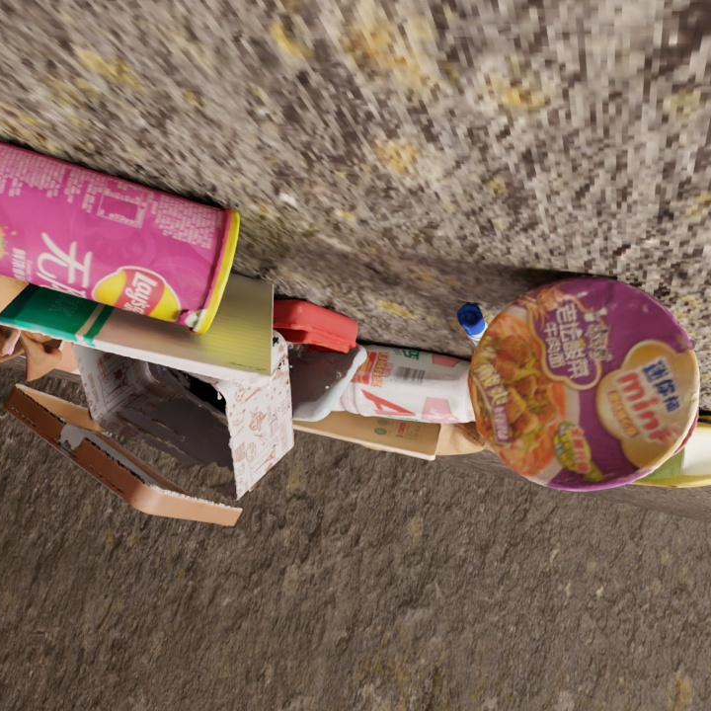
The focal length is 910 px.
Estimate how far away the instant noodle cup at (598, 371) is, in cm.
50.4
